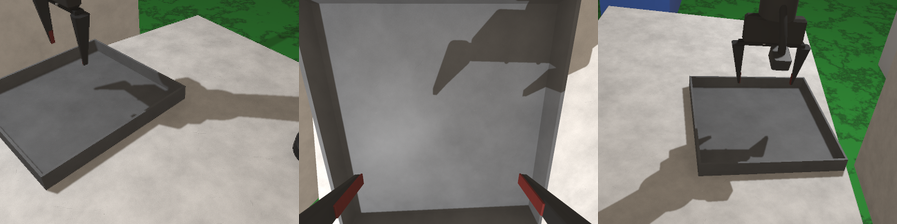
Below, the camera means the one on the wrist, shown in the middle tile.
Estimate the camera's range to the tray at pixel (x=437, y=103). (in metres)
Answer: around 0.187 metres
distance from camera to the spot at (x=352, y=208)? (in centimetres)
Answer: around 21.6 centimetres
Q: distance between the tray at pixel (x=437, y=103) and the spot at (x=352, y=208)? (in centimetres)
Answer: around 20.8 centimetres
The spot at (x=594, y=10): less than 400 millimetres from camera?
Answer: yep
